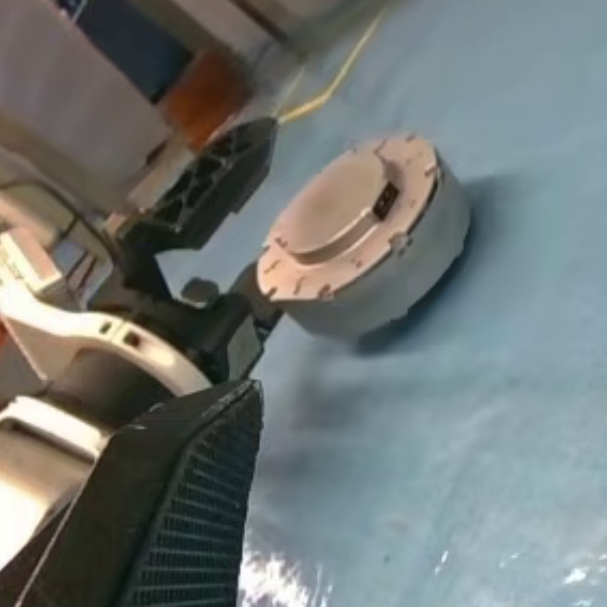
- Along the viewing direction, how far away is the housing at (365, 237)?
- 34.7 centimeters
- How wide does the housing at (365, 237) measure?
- 9.1 centimeters
